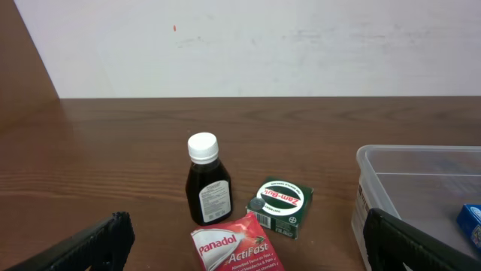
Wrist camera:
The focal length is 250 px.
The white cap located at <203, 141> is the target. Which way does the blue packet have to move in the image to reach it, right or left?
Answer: Left
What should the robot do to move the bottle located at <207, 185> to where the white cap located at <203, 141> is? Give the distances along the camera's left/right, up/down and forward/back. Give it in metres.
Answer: Left 0.003 m, then up 0.046 m, then back 0.009 m
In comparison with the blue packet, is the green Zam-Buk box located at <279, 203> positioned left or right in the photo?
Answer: Left
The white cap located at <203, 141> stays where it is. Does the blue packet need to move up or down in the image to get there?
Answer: Up
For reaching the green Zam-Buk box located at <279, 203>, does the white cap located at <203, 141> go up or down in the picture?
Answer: Down
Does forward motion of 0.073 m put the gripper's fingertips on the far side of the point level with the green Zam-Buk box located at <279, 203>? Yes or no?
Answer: No
